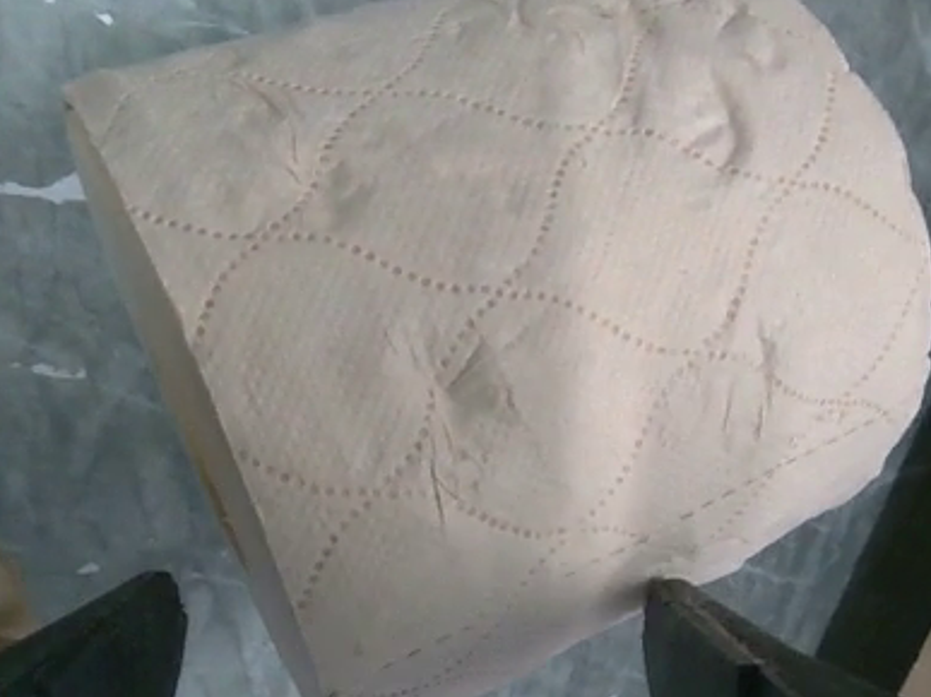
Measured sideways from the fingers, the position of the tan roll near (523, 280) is 0.012m right.
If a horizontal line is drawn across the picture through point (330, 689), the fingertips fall above it.
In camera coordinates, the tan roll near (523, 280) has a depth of 0.117m.
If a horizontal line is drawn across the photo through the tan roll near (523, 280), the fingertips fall below it.
